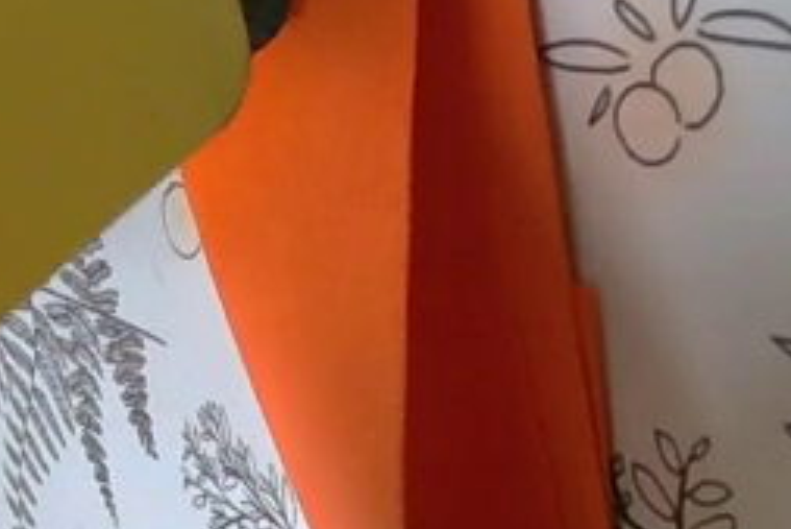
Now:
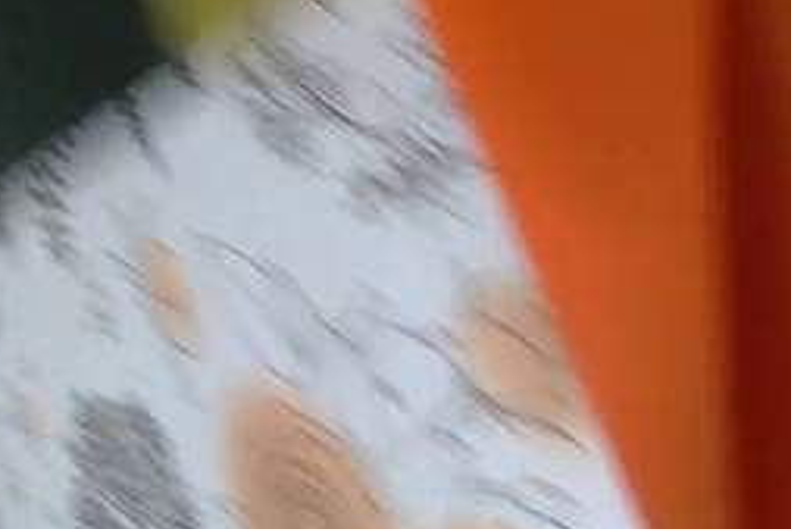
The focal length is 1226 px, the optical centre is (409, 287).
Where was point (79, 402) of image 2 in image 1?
out of view
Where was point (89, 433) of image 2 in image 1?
out of view
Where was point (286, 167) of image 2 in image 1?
out of view
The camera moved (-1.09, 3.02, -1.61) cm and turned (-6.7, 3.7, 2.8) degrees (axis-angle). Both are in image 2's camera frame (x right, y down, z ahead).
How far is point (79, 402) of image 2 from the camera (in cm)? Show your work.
Same point in image 1: out of view, so can't triangulate
Depth by eye ≈ 22.2 cm
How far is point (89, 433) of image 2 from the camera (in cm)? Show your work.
Same point in image 1: out of view, so can't triangulate
Depth by eye ≈ 22.3 cm
